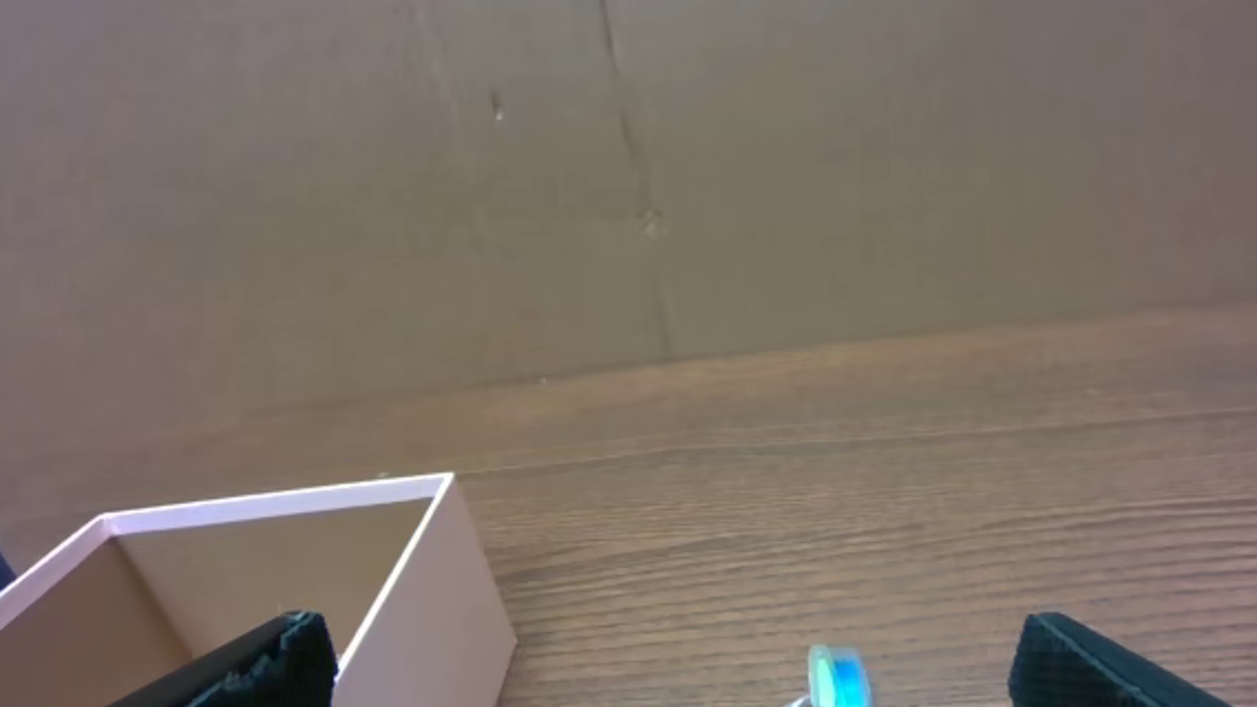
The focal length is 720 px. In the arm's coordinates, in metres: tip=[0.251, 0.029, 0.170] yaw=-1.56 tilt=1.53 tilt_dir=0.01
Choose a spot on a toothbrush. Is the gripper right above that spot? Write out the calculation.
Toothbrush: at (838, 703)
Going straight down, the gripper lands: below the picture
Gap right in the picture: about 0.039 m
Gap up in the picture: about 0.130 m
Picture right, in the arm's axes = (cos(yaw), sin(yaw)) = (cos(-1.56), sin(-1.56)) = (0.011, -1.000)
Picture up, in the arm's axes = (-sin(yaw), cos(yaw)) = (1.000, 0.011)
Move = gap right * picture right + gap up * picture up = 0.039 * (0.011, -1.000) + 0.130 * (1.000, 0.011) = (0.130, -0.038) m
New position = tip + move = (0.251, 0.029) + (0.130, -0.038) = (0.381, -0.009) m
Length of the move = sqrt(0.130^2 + (-0.038)^2) = 0.135 m
Lined up (within 0.02 m)? 0.135 >= 0.02, so no
